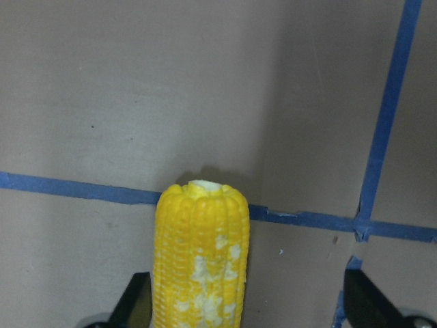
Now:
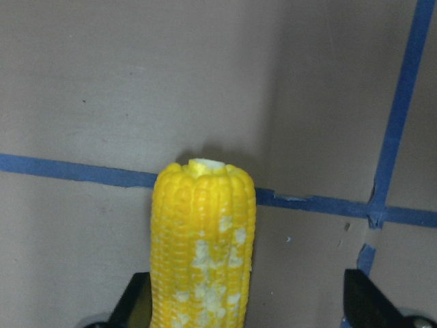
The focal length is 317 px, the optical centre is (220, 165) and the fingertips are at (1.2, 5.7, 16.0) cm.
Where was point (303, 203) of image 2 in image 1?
[294, 219]
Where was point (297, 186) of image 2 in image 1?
[288, 202]
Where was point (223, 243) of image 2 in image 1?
[220, 258]
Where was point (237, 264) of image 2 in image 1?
[232, 277]
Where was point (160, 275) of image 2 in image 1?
[162, 286]
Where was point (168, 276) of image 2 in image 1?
[169, 288]
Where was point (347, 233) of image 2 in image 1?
[336, 246]
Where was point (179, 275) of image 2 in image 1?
[180, 287]
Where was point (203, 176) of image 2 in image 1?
[201, 198]
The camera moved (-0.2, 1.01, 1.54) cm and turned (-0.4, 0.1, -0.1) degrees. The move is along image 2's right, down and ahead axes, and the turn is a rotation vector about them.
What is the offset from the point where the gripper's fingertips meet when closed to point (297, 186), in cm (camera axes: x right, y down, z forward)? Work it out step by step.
Match in image 1: (288, 202)
Lens distortion: small
With the camera's turn undone = (288, 202) rotated by (0.4, -0.1, 0.1) degrees = (287, 200)
Parallax in y = 200 - 186 = 14 px
Pixels from centre = 200 - 165 = 35 px
Depth = (focal length · move down - pixels from centre · move ahead) / parallax = (317 · 1.01 - 35 · 1.54) / 14 = (320.17 - 53.9) / 14 = 266.27 / 14 = 19.0 cm
Right of the camera = (x - centre x) · depth / focal length = (297 - 220) · 19.0 / 317 = 4.6 cm
Down from the camera = (y - centre y) · depth / focal length = (186 - 165) · 19.0 / 317 = 1.3 cm
Offset = (right, down, depth) - fingertips = (4.6, 1.3, 19.0) - (1.2, 5.7, 16.0) = (3.4, -4.4, 3.0) cm
Between the fingers? no
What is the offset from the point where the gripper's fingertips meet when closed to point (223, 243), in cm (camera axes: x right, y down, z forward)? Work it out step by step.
Match in image 1: (220, 258)
Lens distortion: small
With the camera's turn undone = (220, 258) rotated by (0.4, -0.1, 0.1) degrees = (219, 256)
Parallax in y = 256 - 243 = 13 px
Pixels from centre = 256 - 165 = 91 px
Depth = (focal length · move down - pixels from centre · move ahead) / parallax = (317 · 1.01 - 91 · 1.54) / 13 = (320.17 - 140.14) / 13 = 180.03 / 13 = 13.8 cm
Right of the camera = (x - centre x) · depth / focal length = (223 - 220) · 13.8 / 317 = 0.1 cm
Down from the camera = (y - centre y) · depth / focal length = (243 - 165) · 13.8 / 317 = 3.4 cm
Offset = (right, down, depth) - fingertips = (0.1, 3.4, 13.8) - (1.2, 5.7, 16.0) = (-1.1, -2.3, -2.2) cm
Between the fingers? no
